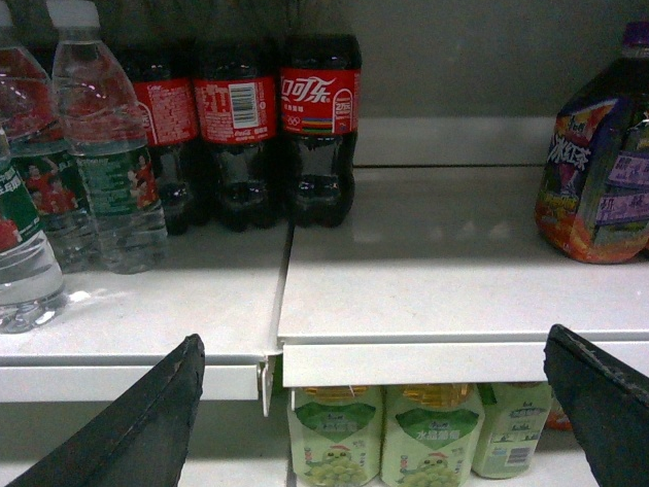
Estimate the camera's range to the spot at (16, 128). 12.9 inches.
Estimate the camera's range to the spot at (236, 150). 15.8 inches.
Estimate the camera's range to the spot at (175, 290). 14.4 inches.
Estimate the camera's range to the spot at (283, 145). 16.5 inches.
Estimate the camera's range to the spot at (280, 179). 17.4 inches.
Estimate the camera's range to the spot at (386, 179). 22.1 inches.
